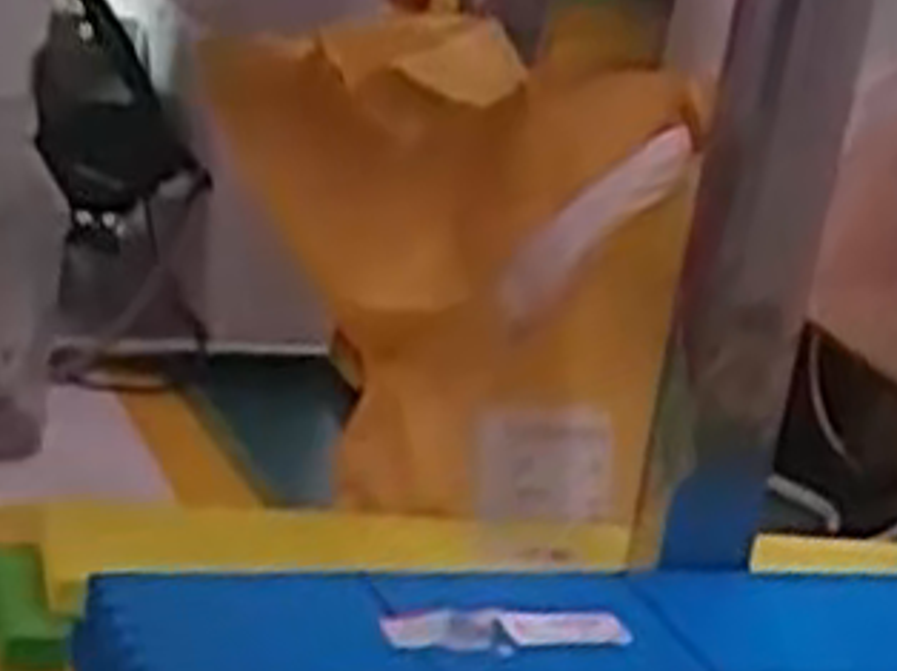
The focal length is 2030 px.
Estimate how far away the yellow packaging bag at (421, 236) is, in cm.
75.7
